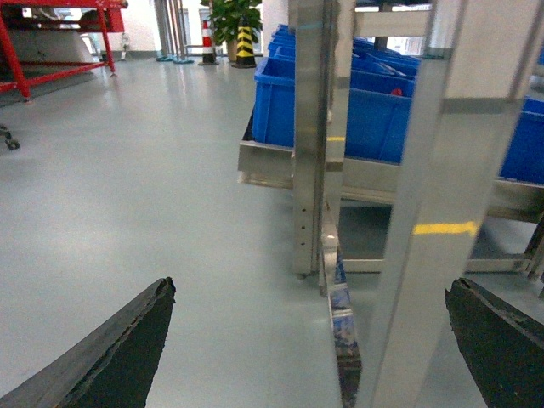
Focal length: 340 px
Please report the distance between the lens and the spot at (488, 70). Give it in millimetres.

~155 millimetres

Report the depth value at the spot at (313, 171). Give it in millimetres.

~760 millimetres

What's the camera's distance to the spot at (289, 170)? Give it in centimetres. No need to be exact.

~82 centimetres

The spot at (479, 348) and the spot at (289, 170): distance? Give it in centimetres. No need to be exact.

~74 centimetres

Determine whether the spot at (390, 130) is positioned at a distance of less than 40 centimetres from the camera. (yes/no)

no

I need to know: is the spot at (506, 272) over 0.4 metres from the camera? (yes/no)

yes

